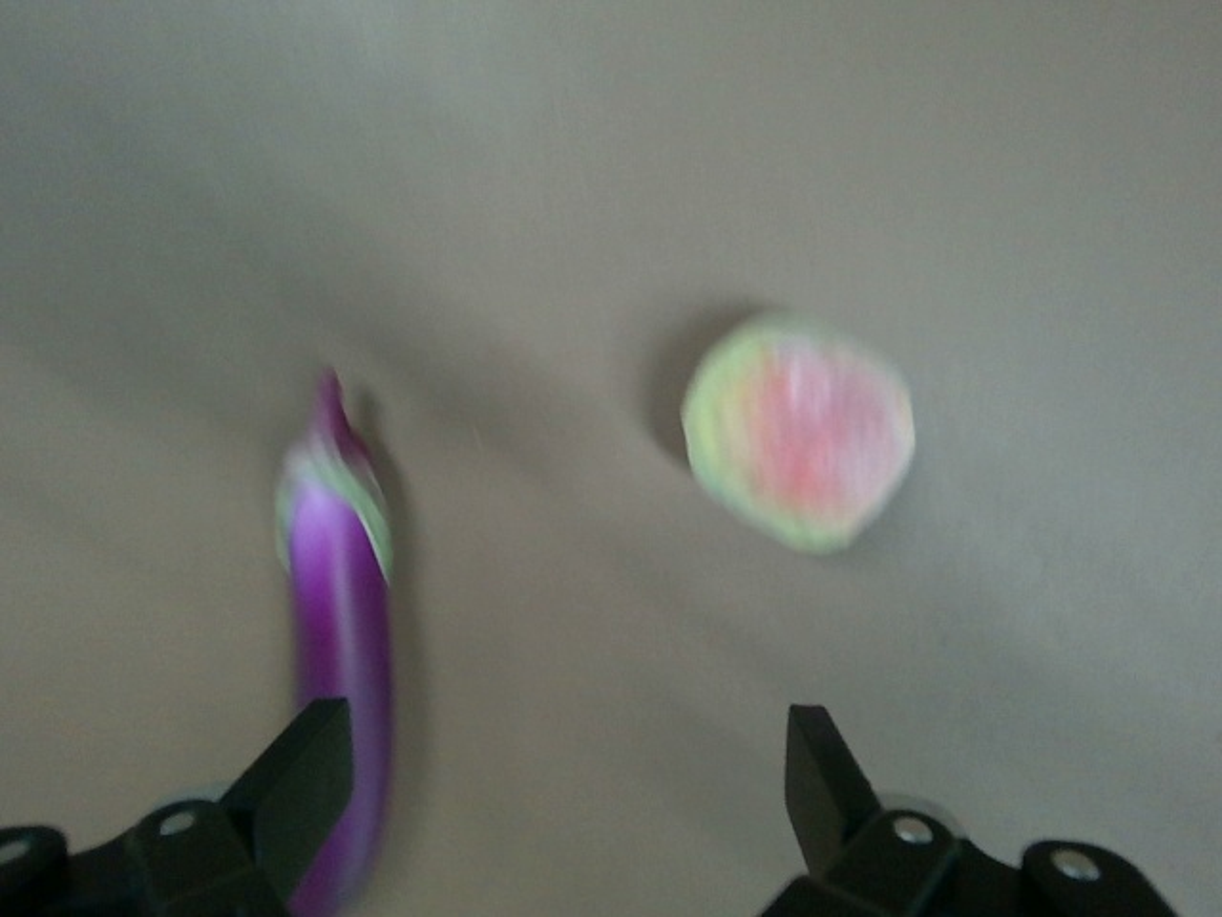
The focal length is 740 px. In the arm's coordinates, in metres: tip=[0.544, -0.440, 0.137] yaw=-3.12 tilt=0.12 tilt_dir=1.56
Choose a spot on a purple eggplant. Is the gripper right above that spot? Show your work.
Purple eggplant: pixel (344, 650)
Where the gripper would land: (592, 549)
Error right in the picture ≈ -0.091 m
Error up in the picture ≈ -0.026 m
Picture right, in the arm's axes = (cos(yaw), sin(yaw)) = (cos(-3.12), sin(-3.12)) = (-1.000, -0.022)
Picture up, in the arm's axes = (-sin(yaw), cos(yaw)) = (0.022, -1.000)
Move = error right × picture right + error up × picture up = -0.091 × (-1.000, -0.022) + (-0.026) × (0.022, -1.000) = (0.090, 0.028) m
New position = tip + move = (0.544, -0.440) + (0.090, 0.028) = (0.634, -0.412) m
Length of the move = √(0.090² + 0.028²) = 0.094 m
Lined up (within 0.02 m)? 0.094 ≥ 0.02, so no
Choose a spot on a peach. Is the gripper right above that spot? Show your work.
Peach: pixel (799, 432)
Where the gripper would land: (592, 549)
Error right in the picture ≈ 0.067 m
Error up in the picture ≈ 0.057 m
Picture right, in the arm's axes = (cos(yaw), sin(yaw)) = (cos(-3.12), sin(-3.12)) = (-1.000, -0.022)
Picture up, in the arm's axes = (-sin(yaw), cos(yaw)) = (0.022, -1.000)
Move = error right × picture right + error up × picture up = 0.067 × (-1.000, -0.022) + 0.057 × (0.022, -1.000) = (-0.066, -0.058) m
New position = tip + move = (0.544, -0.440) + (-0.066, -0.058) = (0.478, -0.498) m
Length of the move = √((-0.066)² + (-0.058)²) = 0.088 m
Lined up (within 0.02 m)? 0.088 ≥ 0.02, so no
